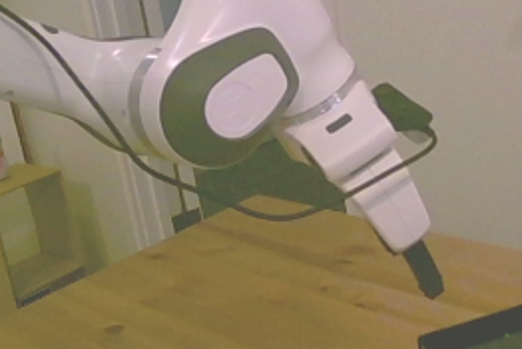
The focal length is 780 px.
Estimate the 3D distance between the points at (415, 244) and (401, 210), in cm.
7.4
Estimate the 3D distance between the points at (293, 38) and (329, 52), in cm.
3.8
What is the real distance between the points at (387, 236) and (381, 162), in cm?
5.7
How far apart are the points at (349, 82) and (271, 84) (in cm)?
8.3
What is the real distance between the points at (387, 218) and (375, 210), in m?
0.01
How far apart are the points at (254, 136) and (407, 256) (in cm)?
19.1
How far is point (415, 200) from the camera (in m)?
0.60
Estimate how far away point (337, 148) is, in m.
0.59
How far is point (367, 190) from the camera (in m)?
0.59
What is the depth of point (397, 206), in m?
0.60
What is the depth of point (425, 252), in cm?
67.3
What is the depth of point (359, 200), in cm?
59.1
